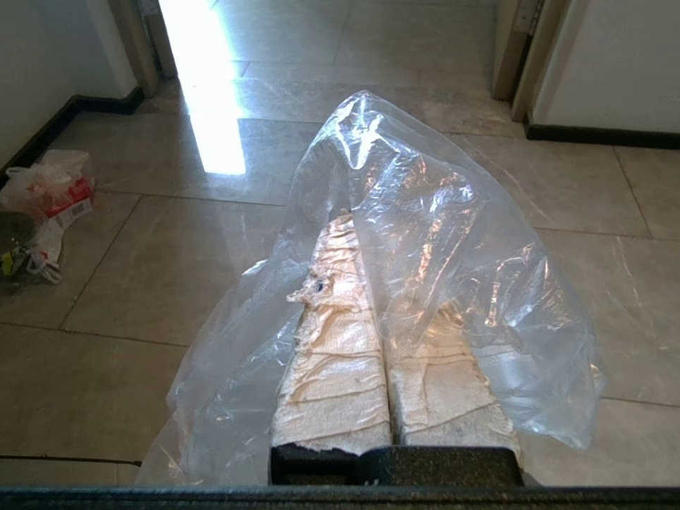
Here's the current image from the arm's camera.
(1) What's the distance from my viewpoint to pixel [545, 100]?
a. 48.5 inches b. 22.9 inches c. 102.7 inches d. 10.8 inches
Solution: a. 48.5 inches
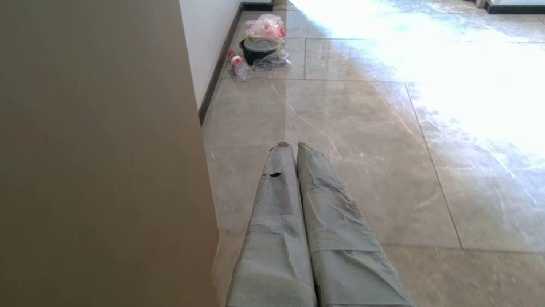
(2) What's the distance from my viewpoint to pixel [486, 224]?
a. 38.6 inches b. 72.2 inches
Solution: a. 38.6 inches
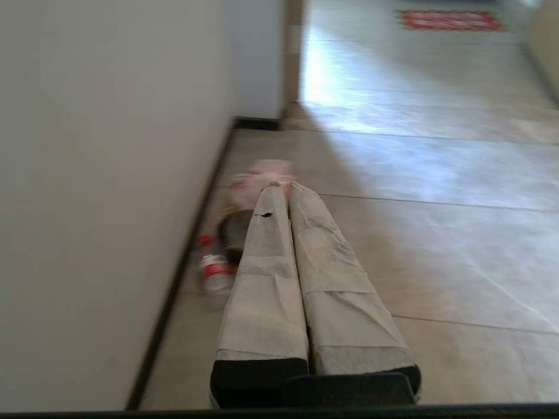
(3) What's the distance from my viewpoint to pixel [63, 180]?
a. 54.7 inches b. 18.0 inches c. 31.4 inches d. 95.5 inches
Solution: b. 18.0 inches
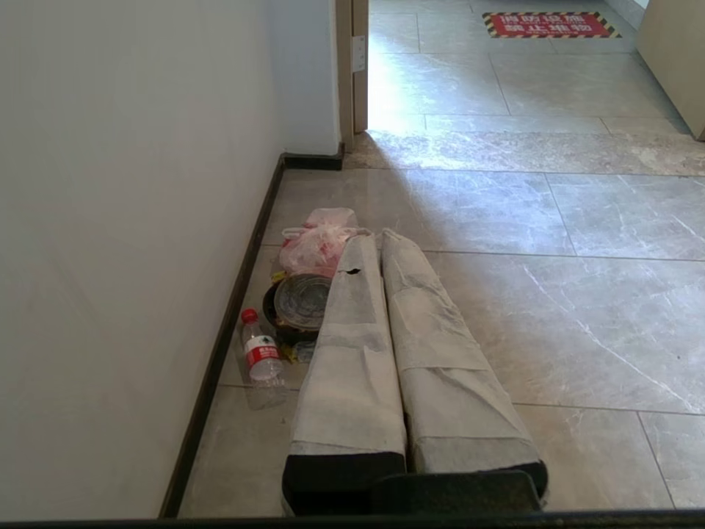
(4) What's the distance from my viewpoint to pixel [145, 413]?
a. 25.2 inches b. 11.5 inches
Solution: a. 25.2 inches
